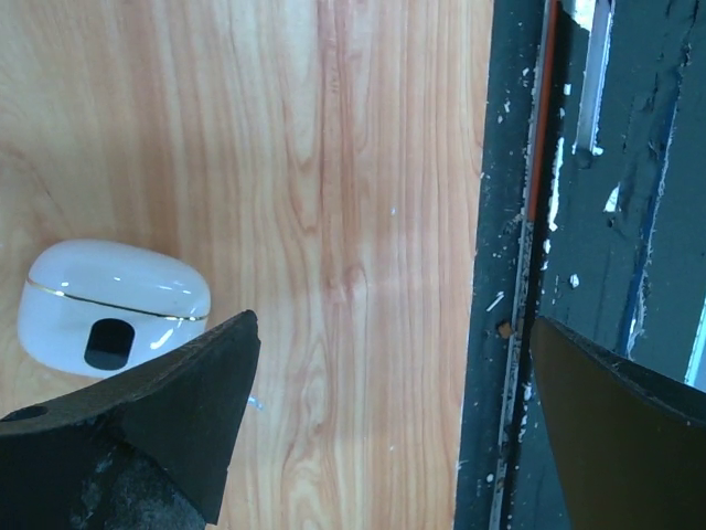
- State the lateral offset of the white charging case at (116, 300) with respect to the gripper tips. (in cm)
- 8.6 centimeters left or so.
